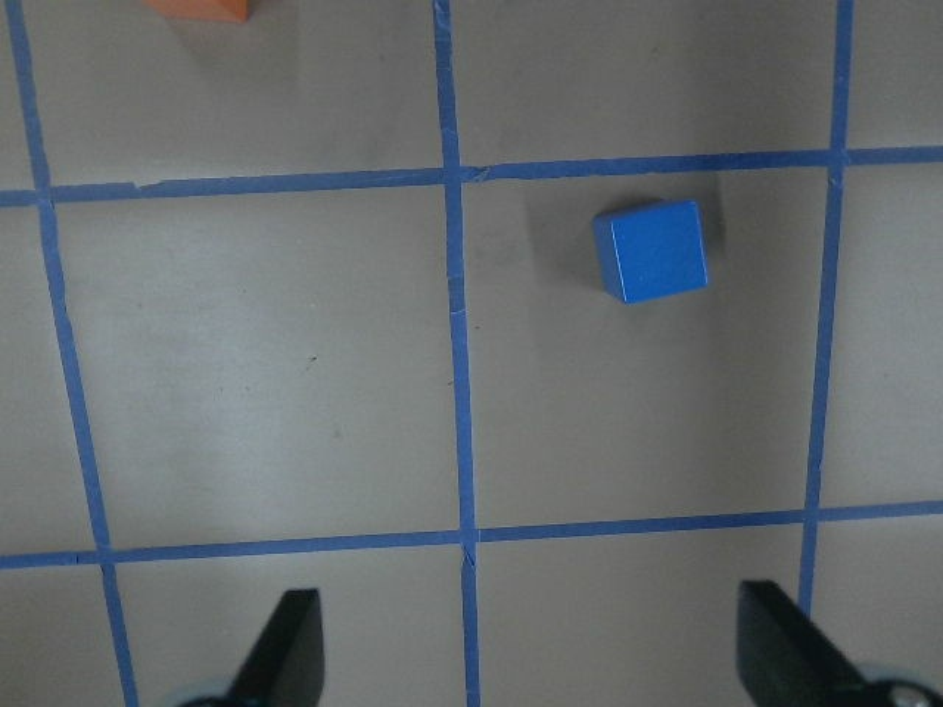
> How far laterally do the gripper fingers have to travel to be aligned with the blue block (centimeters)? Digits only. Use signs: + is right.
8.5
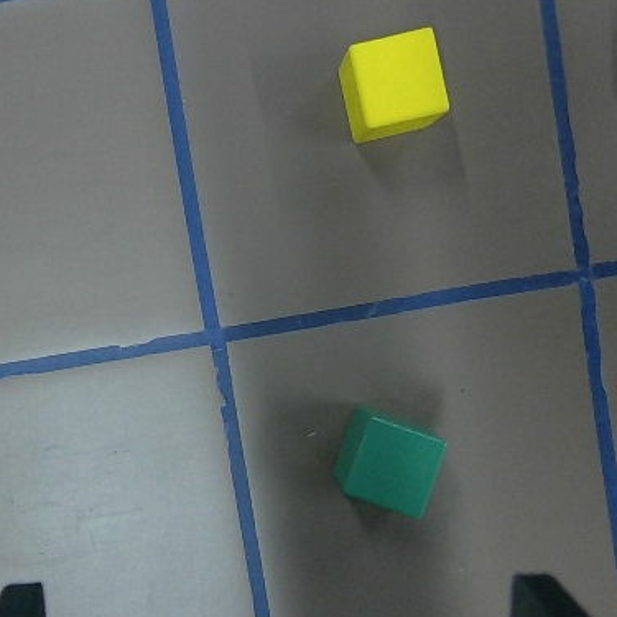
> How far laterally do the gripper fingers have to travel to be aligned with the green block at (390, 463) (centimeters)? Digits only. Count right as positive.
8.9
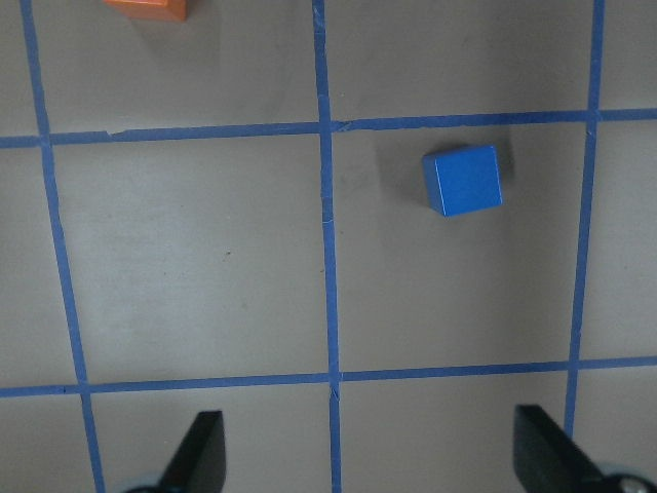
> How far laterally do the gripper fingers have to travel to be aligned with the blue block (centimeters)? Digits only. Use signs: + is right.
9.3
